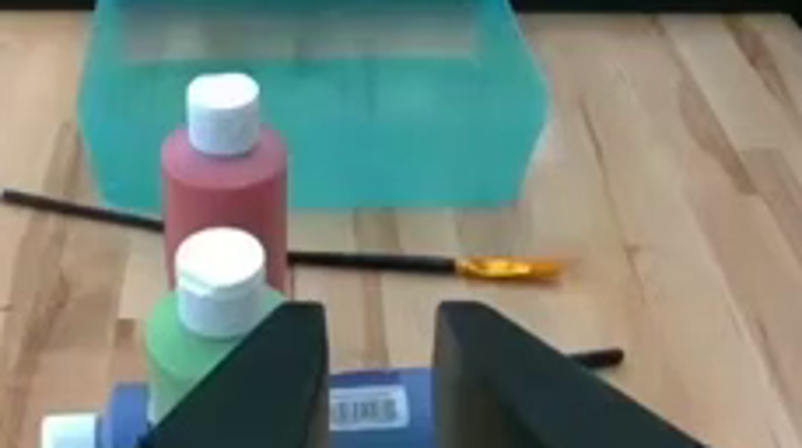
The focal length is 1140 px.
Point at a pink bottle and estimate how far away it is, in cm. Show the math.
Location: (222, 148)
Opposite edges: (165, 186), (284, 182)
Size in pixels = sqrt((284 - 165)^2 + (186 - 182)^2) = 119 px
Physical size: about 4.5 cm
Depth = focal length * physical size / size in pixels = 1140 * 4.5 / 119 = 43.1 cm
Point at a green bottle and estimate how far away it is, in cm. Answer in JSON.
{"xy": [222, 295], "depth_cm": 33.4}
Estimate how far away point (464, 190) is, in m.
0.629
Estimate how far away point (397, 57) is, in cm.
76.9
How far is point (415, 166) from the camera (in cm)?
61.9
